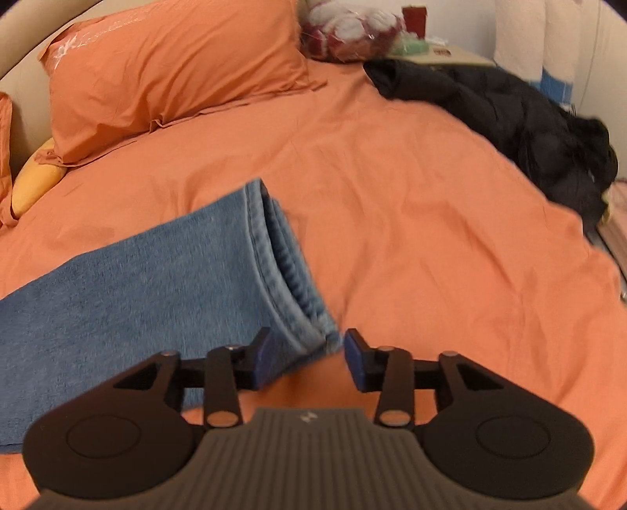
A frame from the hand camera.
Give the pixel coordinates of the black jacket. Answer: x=508, y=118
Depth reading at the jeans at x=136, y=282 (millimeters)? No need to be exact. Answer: 222
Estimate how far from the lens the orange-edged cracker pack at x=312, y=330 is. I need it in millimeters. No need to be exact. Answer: orange-edged cracker pack not visible
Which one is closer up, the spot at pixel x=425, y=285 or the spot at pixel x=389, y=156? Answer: spot at pixel x=425, y=285
